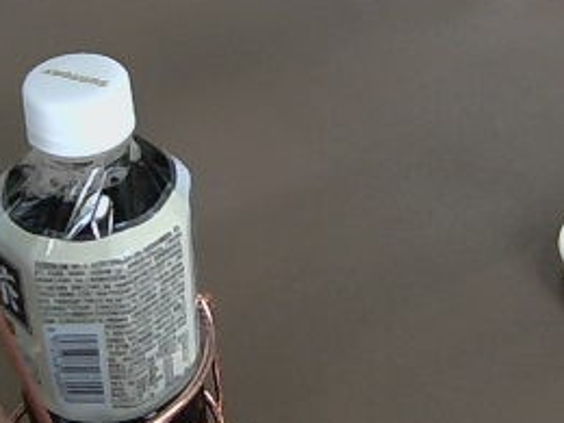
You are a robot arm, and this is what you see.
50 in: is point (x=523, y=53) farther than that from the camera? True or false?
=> false
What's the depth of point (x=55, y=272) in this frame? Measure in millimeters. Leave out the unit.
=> 283
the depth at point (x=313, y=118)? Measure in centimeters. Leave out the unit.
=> 60.9
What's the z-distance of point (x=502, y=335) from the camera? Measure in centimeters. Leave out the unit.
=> 46.5
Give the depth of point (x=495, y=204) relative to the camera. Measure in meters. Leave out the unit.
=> 0.529
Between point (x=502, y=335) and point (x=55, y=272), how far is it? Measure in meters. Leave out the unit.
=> 0.248
